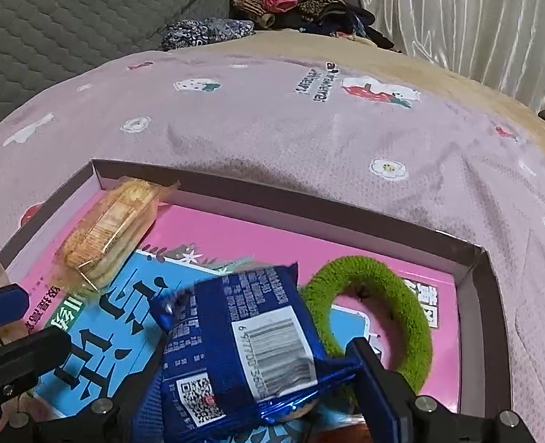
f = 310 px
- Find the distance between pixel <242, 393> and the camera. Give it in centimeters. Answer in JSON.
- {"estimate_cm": 8.3}
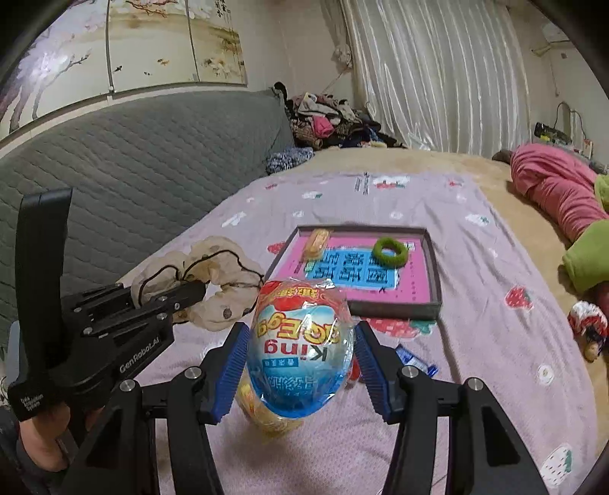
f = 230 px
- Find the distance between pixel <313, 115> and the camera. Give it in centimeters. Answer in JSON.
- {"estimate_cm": 164.4}
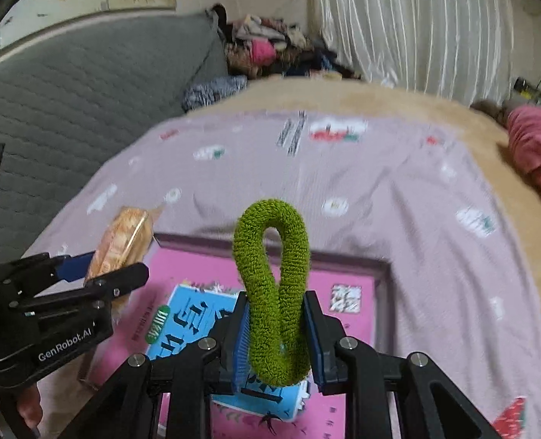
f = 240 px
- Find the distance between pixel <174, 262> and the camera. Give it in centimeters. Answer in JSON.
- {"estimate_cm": 29.5}
